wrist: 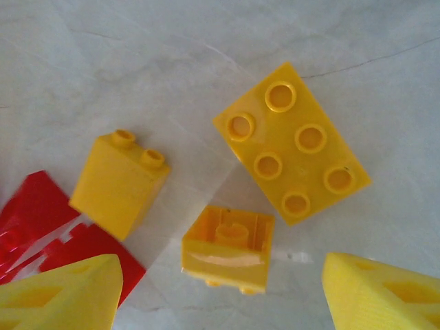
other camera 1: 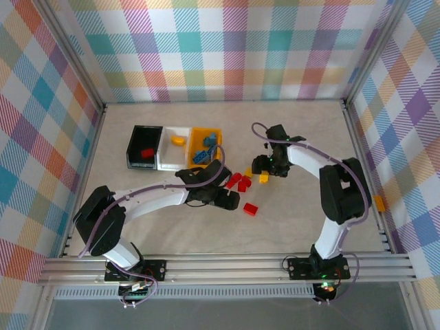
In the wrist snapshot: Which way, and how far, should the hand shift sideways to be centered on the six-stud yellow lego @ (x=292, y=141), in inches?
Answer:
right 0.9 inches
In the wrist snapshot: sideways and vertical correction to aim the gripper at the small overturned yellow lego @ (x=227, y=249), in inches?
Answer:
right 0.1 inches / up 0.2 inches
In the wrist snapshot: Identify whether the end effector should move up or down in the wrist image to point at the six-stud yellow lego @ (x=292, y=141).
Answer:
up
